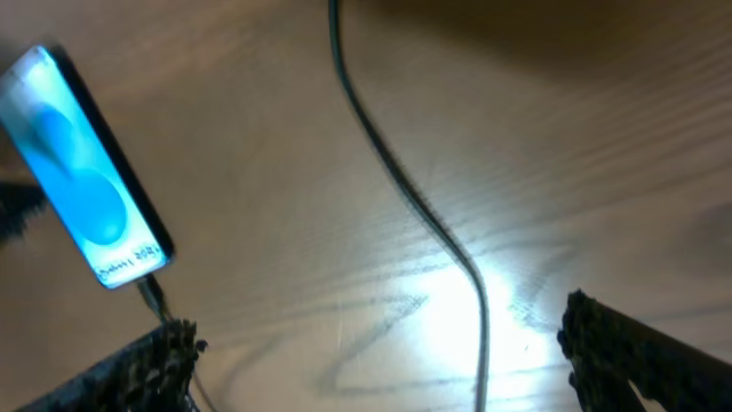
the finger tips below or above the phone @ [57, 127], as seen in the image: Below
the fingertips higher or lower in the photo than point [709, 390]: Higher
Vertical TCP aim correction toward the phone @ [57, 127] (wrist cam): Up
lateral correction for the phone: Left
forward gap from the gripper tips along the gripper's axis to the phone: 17 centimetres
